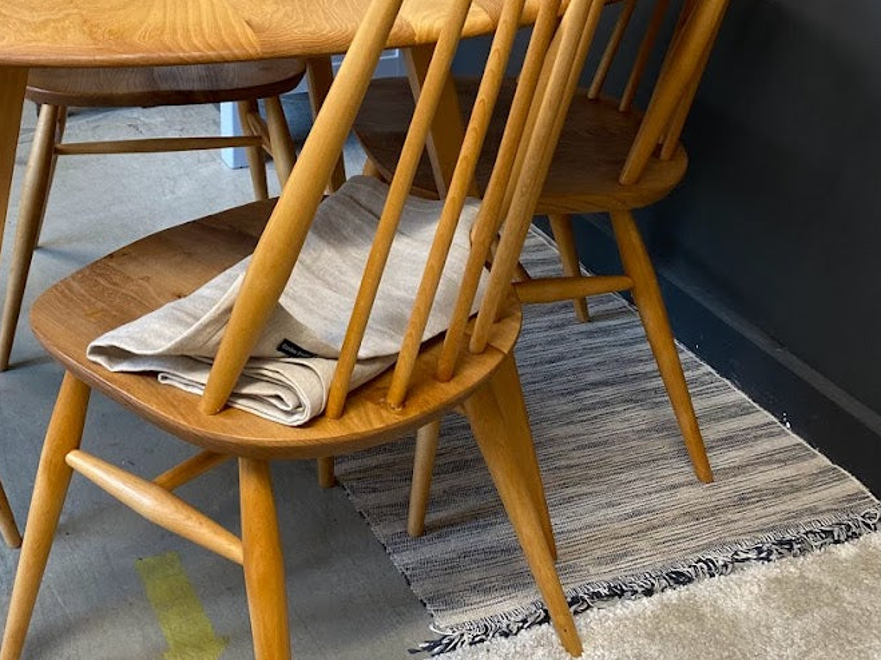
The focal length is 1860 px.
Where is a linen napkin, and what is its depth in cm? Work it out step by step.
Pixel: (301, 309)
Edges: (91, 362), (467, 238)
Apparent size = sqrt((467 - 91)^2 + (362 - 238)^2) = 396 px
Actual size ≈ 35.6 cm
Distance from the camera = focal length * actual size / apparent size = 1860 * 35.6 / 396 = 167.2 cm
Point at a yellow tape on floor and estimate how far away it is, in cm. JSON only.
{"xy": [181, 613], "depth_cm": 201.8}
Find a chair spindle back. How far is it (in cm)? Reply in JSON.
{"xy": [512, 0], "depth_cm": 152.3}
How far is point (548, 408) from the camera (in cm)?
241.1
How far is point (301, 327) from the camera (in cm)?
164.9
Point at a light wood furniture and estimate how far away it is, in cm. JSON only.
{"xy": [483, 238], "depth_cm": 163.3}
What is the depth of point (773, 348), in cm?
241.0
